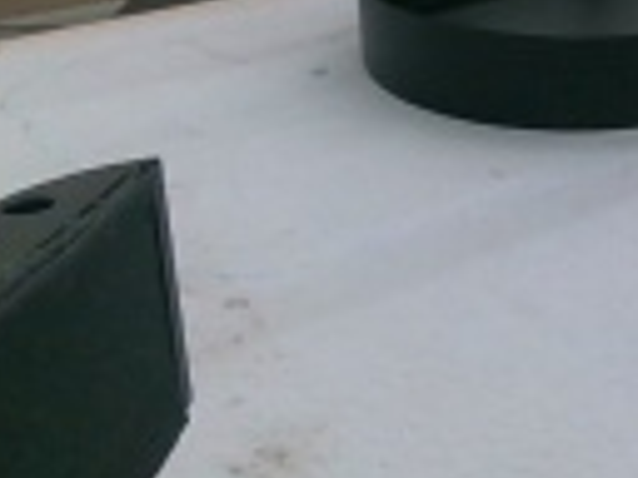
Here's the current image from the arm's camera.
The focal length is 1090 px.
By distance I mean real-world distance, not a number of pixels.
Operator: Distance, point <246, 2> to point <500, 326>?
Robot: 10.0 inches
Operator: Are the camera and point <47, 92> less than 30 inches apart? Write 1 for yes and 0 for no.
Robot: 1
Operator: Give the depth of point <341, 286> relative to the camera.
Robot: 10.0 inches
Operator: Camera distance of point <456, 365>?
Robot: 8.8 inches
